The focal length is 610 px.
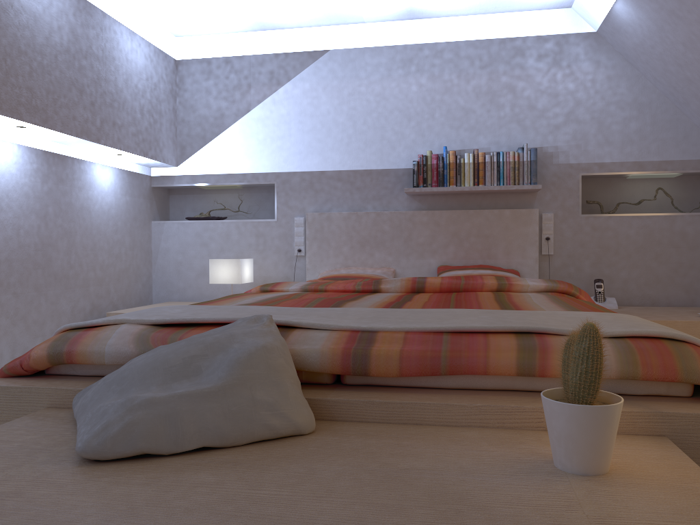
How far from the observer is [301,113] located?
4.55 m

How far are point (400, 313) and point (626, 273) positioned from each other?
2.81m

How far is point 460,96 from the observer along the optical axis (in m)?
4.34

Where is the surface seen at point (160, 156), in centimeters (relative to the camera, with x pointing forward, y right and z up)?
(448, -140, 79)

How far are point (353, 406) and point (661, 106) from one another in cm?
367

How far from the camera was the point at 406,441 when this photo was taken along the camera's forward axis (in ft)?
4.19

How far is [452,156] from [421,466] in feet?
10.7

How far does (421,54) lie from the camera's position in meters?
4.38

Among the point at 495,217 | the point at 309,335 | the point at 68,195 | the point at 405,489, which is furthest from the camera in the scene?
the point at 495,217

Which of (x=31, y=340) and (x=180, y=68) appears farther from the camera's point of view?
(x=180, y=68)

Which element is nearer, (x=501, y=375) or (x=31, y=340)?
(x=501, y=375)

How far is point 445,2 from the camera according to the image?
4.09m

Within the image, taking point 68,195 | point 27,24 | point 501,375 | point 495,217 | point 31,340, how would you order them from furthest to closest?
point 495,217 → point 68,195 → point 31,340 → point 27,24 → point 501,375

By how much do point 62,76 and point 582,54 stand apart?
10.9 feet

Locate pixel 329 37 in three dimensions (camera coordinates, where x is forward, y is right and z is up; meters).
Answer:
(4.50, -0.15, 1.67)

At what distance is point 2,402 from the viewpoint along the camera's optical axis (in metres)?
1.60

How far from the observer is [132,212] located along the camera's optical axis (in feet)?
14.8

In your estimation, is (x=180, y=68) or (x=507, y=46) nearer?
(x=507, y=46)

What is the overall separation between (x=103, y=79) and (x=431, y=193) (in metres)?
2.26

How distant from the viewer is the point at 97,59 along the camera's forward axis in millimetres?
3700

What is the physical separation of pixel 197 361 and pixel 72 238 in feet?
9.28

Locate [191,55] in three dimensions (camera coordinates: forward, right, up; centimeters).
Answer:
(470, -123, 161)

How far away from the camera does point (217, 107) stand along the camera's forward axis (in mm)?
4670
